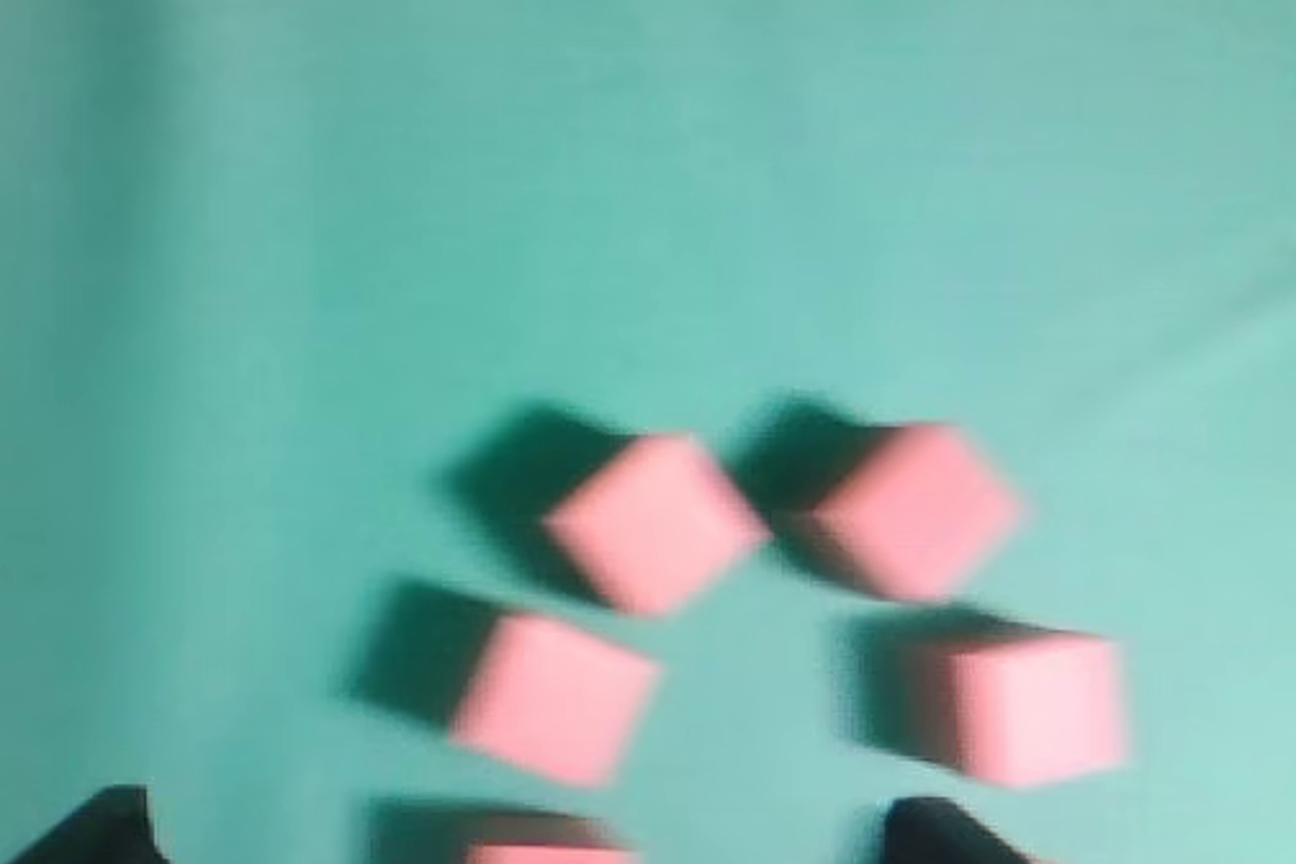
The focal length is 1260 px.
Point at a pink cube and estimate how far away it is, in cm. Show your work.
Location: (659, 523)
Edge pixels: (606, 466), (705, 585)
Size in the image = √((705 − 606)² + (585 − 466)²) = 155 px
Physical size ≈ 3.3 cm
Distance = focal length × physical size ÷ size in the image = 1260 × 3.3 ÷ 155 = 26.8 cm
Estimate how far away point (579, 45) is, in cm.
29.5
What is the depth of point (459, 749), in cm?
28.8
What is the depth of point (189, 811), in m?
0.278
